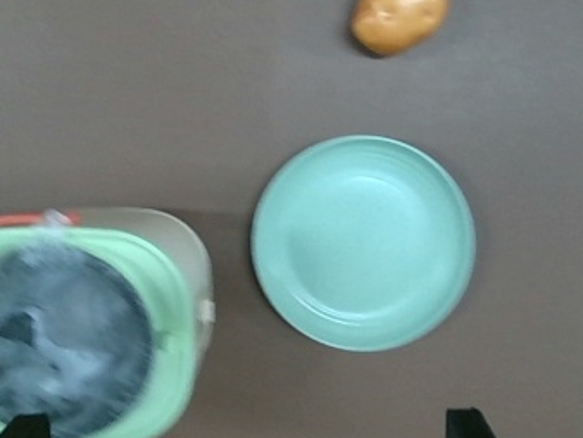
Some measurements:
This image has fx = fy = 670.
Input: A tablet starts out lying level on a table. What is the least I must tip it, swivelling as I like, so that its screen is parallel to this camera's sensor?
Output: 9 degrees.
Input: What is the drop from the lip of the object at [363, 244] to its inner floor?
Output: 1.7 cm.
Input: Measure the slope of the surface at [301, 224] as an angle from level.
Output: 3 degrees.
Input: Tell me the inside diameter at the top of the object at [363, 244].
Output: 18.8 cm.
